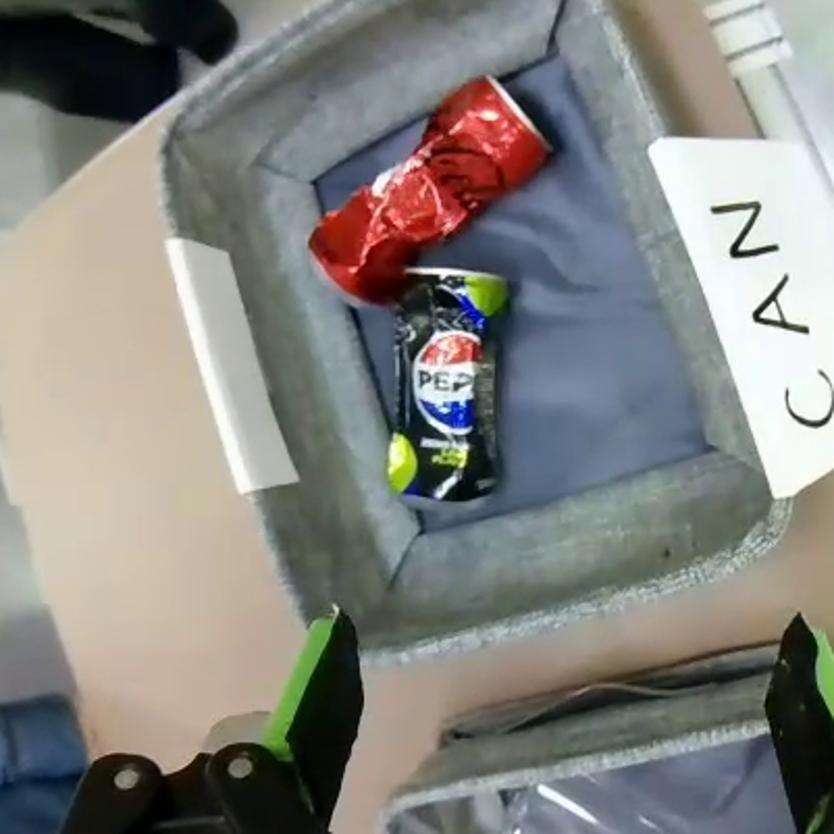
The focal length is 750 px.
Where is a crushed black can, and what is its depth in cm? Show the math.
Position in the image: (452, 313)
Opposite edges: (440, 501), (453, 271)
Size in the image = √((453 - 440)² + (501 - 271)²) = 230 px
Real size ≈ 10.8 cm
Depth = focal length · real size / size in the image = 750 · 10.8 / 230 = 35.2 cm
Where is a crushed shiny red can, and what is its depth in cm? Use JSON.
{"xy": [483, 148], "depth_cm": 33.3}
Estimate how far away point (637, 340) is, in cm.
36.0
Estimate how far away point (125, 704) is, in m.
0.521
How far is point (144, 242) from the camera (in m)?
0.465
